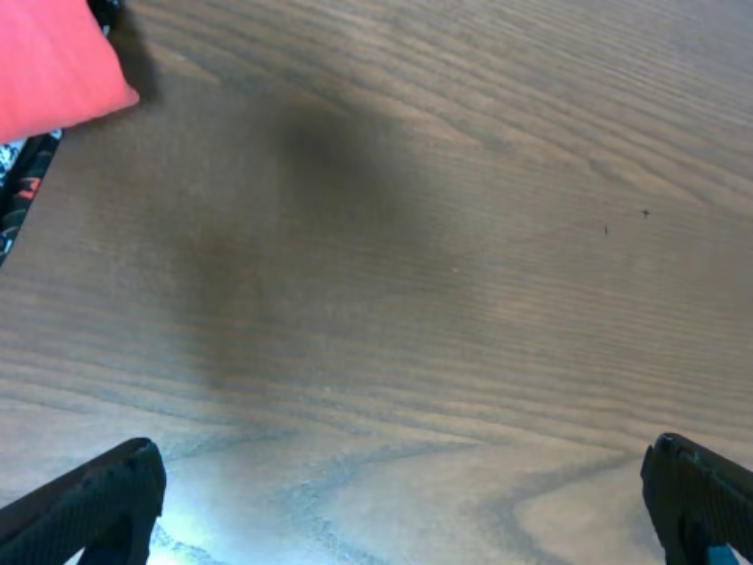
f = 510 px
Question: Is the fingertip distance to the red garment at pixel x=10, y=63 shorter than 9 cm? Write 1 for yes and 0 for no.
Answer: 0

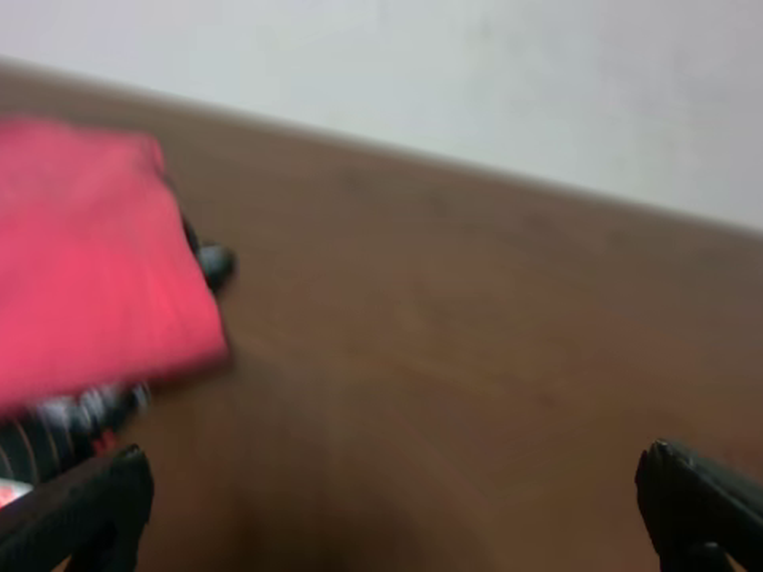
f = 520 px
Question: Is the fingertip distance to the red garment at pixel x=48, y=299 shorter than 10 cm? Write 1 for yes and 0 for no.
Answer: 0

